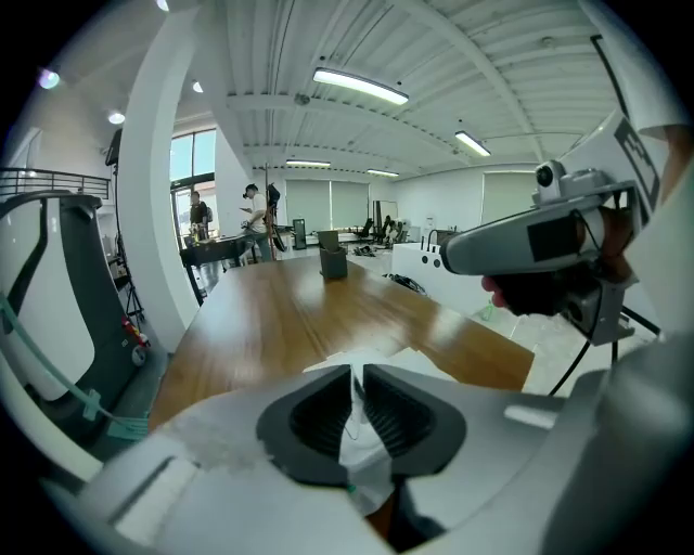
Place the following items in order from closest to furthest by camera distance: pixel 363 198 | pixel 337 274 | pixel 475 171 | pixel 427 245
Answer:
pixel 337 274 < pixel 427 245 < pixel 475 171 < pixel 363 198

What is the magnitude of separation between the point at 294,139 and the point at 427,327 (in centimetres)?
439.3

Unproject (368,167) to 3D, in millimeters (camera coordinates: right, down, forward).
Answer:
(522, -3530, 4457)

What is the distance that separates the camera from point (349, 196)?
497.9 cm

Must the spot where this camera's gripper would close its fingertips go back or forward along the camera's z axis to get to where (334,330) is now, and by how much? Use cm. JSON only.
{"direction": "forward", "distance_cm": 19.4}

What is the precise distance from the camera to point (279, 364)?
219 mm

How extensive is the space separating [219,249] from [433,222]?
540.9cm

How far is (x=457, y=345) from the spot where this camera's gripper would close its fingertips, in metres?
0.231

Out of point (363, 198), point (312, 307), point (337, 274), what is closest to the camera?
point (312, 307)

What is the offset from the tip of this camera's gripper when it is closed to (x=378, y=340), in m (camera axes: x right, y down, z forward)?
(0.040, 0.051, 0.164)

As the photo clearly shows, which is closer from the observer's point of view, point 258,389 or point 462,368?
point 258,389

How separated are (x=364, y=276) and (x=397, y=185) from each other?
20.197 feet

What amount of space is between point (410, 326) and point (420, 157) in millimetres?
5175

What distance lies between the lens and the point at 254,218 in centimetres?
212.5

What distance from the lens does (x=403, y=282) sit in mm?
2191

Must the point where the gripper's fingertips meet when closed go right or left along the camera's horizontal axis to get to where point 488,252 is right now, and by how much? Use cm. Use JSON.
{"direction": "right", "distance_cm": 6.5}

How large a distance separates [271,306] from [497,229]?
434 millimetres

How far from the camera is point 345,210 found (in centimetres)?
508.8

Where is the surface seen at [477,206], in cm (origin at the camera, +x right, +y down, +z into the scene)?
(338.0, -200.3, 351.3)

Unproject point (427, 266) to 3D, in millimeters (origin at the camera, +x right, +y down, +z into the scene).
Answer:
(996, -196, 2012)

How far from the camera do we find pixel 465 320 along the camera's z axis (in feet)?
1.028

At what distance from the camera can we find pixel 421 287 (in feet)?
6.944

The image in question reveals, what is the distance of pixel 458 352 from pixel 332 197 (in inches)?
215.18

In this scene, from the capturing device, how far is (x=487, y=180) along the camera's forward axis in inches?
123.33

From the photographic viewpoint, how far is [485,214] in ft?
11.227

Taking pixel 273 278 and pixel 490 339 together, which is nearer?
pixel 490 339
